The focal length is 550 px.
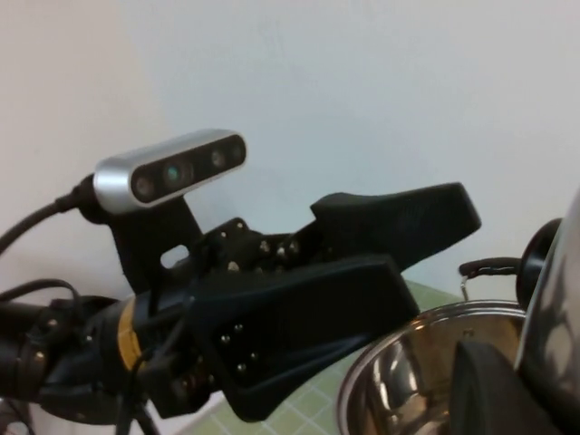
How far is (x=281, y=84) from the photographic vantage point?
796 millimetres

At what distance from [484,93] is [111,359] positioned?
47.5cm

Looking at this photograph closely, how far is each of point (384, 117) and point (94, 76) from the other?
0.457 metres

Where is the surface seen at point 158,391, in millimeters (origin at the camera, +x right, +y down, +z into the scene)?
(-46, 57, 195)

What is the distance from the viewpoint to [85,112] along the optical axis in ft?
2.796

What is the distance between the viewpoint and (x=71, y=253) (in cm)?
82.9

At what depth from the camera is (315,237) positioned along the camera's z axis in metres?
0.259

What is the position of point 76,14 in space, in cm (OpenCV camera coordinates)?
(-31.2, -31.7, 81.7)

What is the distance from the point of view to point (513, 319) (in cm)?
57.4

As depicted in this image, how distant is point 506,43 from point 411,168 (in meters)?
0.214

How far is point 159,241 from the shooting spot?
245 millimetres

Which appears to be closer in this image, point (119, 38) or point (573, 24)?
point (573, 24)

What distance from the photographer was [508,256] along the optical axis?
69.8 centimetres

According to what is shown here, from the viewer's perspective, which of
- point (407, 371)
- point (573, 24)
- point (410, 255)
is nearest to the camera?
point (410, 255)

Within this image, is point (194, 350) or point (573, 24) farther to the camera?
point (573, 24)

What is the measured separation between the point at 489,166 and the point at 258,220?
0.511m

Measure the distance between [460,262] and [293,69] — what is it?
360 mm

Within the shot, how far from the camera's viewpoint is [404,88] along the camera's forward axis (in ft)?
2.132

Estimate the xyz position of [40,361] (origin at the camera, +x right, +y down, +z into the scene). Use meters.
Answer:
(-0.129, 0.069, 0.289)

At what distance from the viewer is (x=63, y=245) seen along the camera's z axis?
820 mm

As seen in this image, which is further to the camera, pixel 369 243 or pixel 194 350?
pixel 369 243

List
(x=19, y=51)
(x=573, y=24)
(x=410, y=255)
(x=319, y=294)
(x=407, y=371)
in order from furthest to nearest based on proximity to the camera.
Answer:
1. (x=19, y=51)
2. (x=407, y=371)
3. (x=573, y=24)
4. (x=410, y=255)
5. (x=319, y=294)
